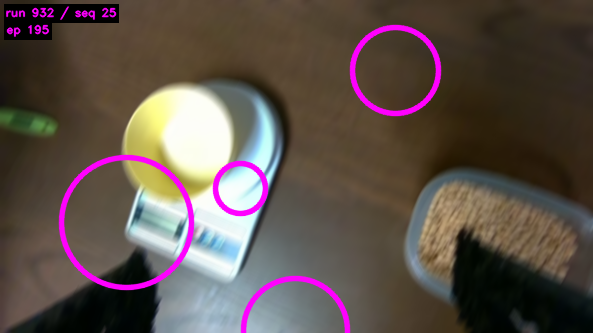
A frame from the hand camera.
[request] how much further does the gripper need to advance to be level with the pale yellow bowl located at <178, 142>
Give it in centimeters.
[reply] 25.4 centimeters
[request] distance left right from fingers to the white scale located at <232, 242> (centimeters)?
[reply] 7.2 centimeters left
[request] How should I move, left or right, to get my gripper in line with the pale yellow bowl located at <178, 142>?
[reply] Left
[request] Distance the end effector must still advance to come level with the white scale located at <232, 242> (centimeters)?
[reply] 20.7 centimeters
